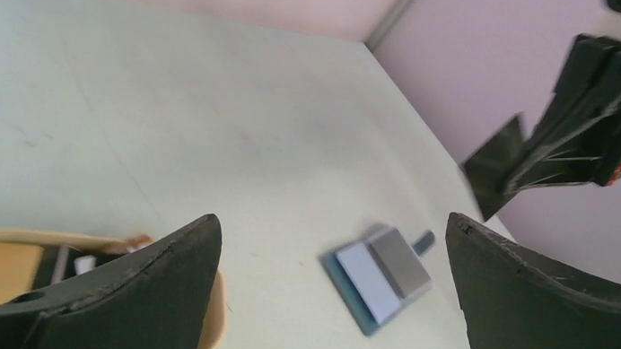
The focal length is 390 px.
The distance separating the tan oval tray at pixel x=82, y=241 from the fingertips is 24.3 cm.
